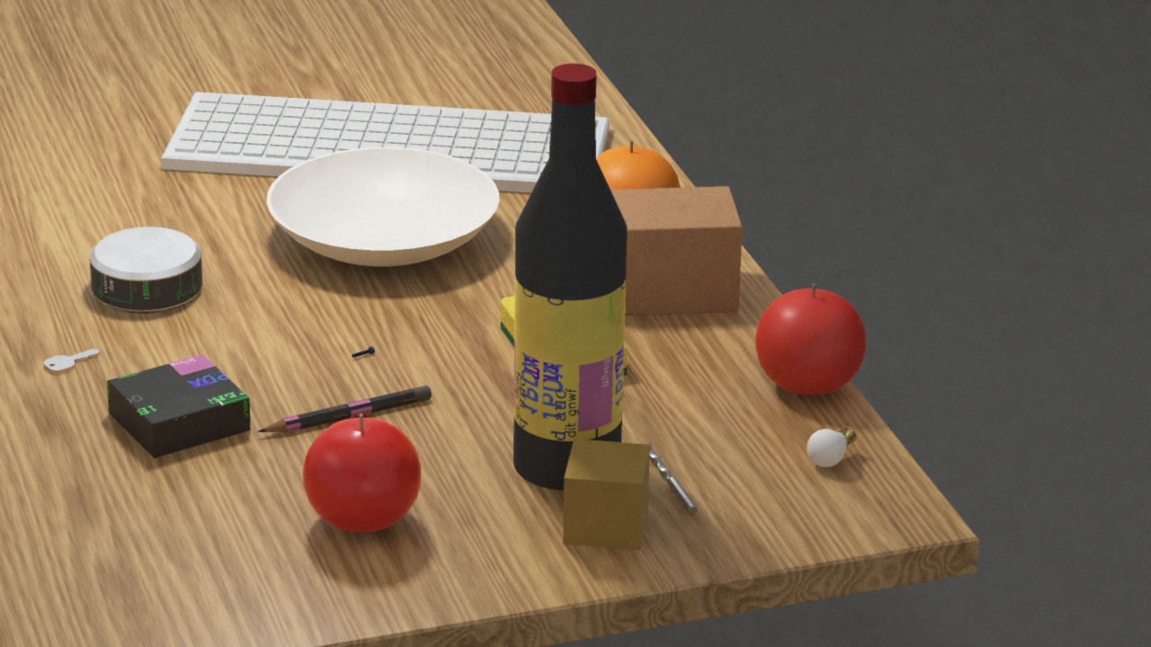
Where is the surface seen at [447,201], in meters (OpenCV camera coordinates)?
(-0.103, -0.098, 2.678)

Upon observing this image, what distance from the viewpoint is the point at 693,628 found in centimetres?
346.8

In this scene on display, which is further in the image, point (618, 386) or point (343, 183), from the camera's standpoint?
point (343, 183)

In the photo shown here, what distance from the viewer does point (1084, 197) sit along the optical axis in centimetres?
437.9

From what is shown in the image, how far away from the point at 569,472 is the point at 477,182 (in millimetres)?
490

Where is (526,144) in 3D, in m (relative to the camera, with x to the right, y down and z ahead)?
(-0.041, -0.149, 2.765)

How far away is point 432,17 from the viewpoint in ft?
9.97

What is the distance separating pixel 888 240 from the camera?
426.0 cm

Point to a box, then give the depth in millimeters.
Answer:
[681,250], 2517 millimeters

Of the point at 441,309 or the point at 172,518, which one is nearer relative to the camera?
the point at 172,518

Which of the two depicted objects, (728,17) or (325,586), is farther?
(728,17)

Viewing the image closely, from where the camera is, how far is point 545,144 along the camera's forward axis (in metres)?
2.77

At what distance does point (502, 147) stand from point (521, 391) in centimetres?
50.2

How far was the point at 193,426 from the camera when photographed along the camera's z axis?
2.35 m

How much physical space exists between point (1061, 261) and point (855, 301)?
293mm

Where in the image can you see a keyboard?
[343,126]

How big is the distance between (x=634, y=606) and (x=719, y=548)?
84mm

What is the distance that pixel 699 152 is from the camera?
4.48 meters

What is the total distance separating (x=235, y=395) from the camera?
2.37m
